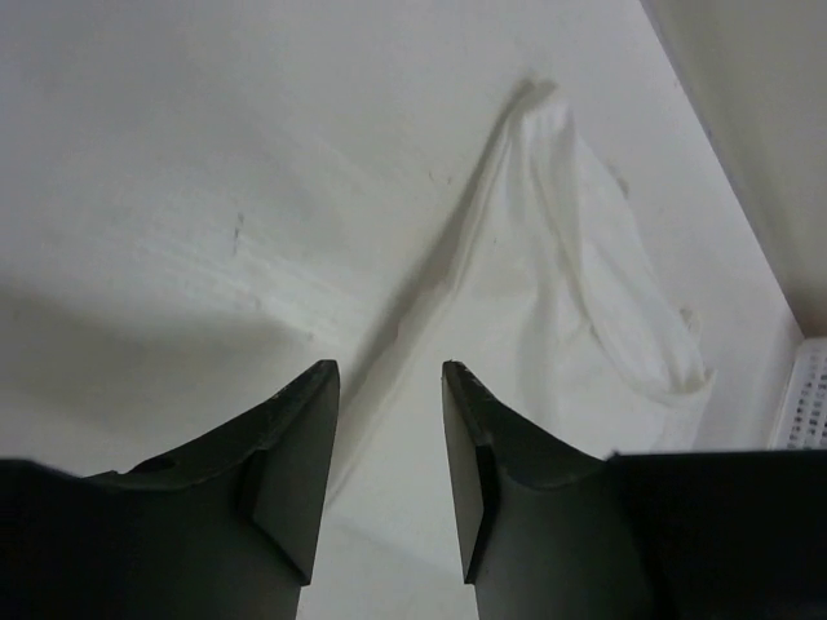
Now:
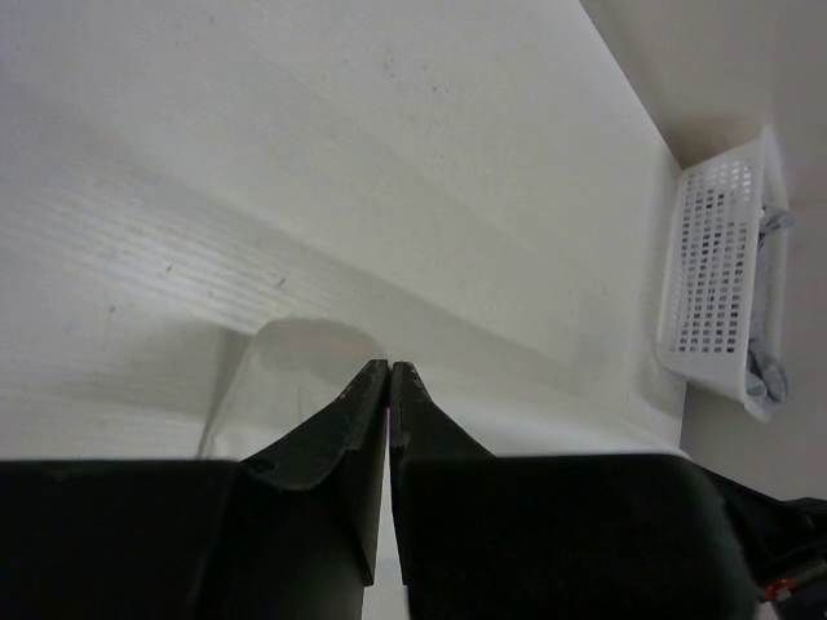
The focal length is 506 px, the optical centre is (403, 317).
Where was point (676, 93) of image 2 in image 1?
[815, 263]
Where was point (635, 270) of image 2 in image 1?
hidden
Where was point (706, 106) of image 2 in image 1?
out of view
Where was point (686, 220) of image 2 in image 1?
[800, 401]
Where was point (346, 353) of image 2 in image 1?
out of view
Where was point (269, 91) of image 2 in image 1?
hidden
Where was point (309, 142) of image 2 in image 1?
[365, 426]
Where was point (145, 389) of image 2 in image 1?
out of view
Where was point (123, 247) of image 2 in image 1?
out of view
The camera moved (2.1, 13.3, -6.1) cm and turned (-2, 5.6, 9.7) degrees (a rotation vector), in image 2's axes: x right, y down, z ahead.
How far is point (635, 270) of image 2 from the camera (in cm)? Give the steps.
Match in image 1: hidden, so can't triangulate
Estimated depth ≈ 59.2 cm
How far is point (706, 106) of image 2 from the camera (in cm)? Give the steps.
Match in image 1: out of view, so can't triangulate
Estimated depth ≈ 61.7 cm
